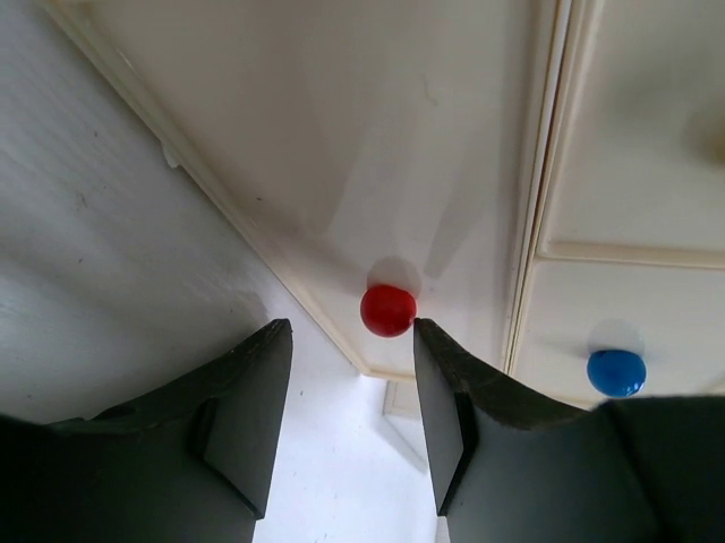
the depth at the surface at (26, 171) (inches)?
2.8 in
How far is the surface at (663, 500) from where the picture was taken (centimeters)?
3.0 cm
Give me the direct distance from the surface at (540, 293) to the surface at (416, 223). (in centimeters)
4.5 cm
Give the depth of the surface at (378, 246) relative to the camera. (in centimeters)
12.1 cm
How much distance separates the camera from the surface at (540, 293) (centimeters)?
12.4 cm
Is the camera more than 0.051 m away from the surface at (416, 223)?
Yes
